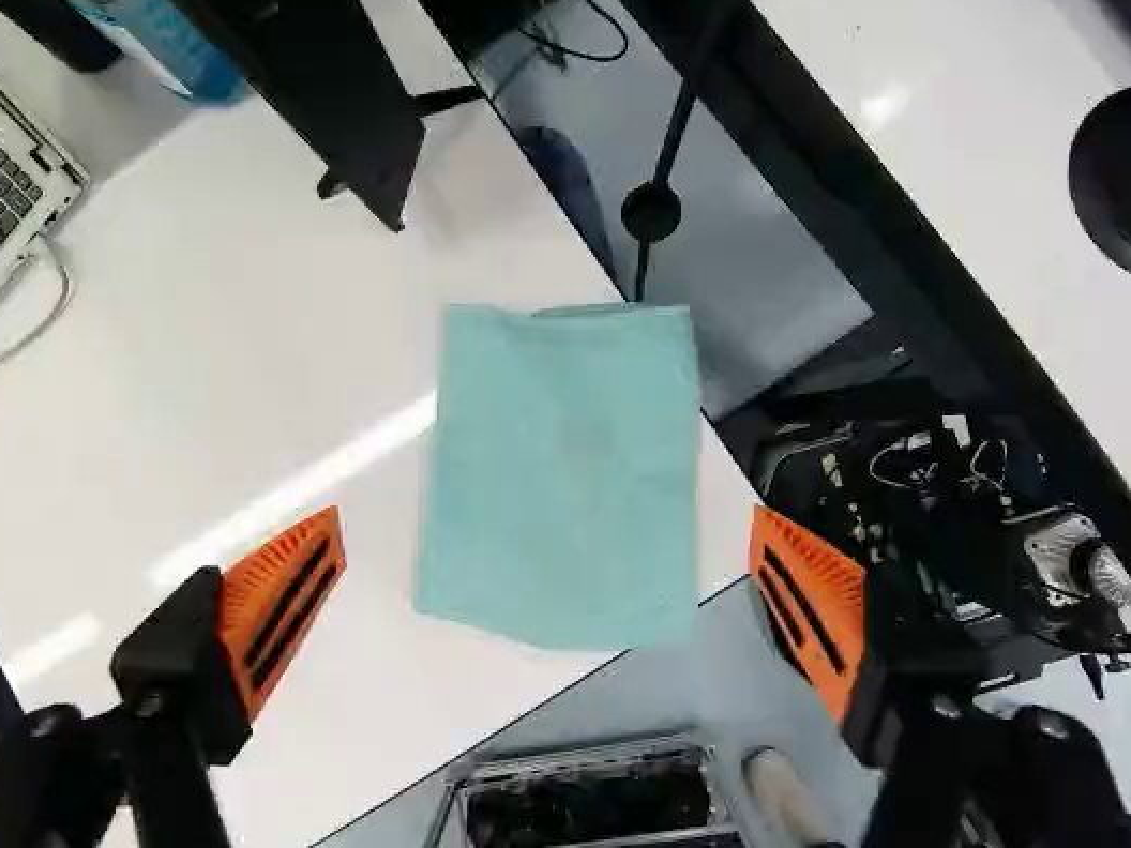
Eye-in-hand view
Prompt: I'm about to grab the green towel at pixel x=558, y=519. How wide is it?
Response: about 19.4 cm

